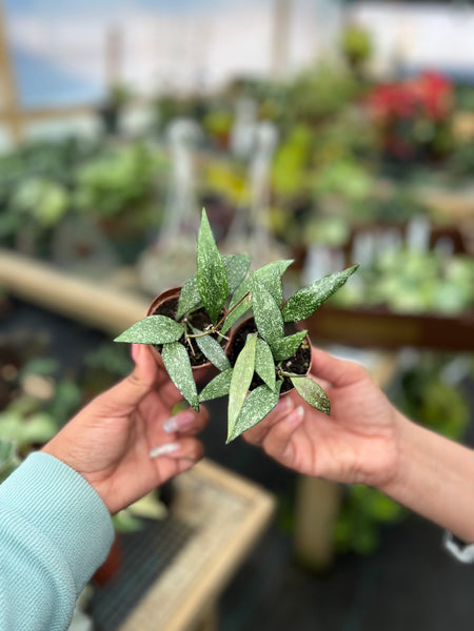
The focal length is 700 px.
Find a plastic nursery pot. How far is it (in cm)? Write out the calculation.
Location: (195, 319)
Edges: (161, 291), (209, 377)
Span in the image = sqrt((209 - 161)**2 + (377 - 291)**2) = 98 px
Physical span ~ 7.0 cm
Distance = focal length * physical span / span in the image = 700 * 7.0 / 98 = 50.0 cm
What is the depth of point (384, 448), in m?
0.54
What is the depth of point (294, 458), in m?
0.55
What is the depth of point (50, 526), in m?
0.47
